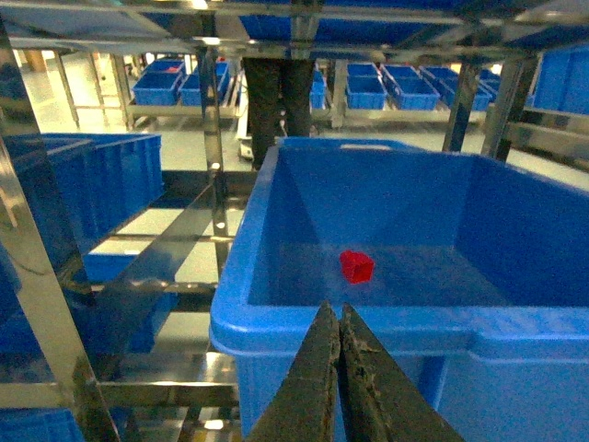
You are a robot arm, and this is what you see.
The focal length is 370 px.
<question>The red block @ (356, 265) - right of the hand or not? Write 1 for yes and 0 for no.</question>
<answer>1</answer>
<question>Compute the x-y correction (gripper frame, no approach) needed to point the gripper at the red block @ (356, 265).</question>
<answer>right: 6.4 cm / down: 23.5 cm</answer>
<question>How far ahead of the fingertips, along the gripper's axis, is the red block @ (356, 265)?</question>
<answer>34.7 cm</answer>
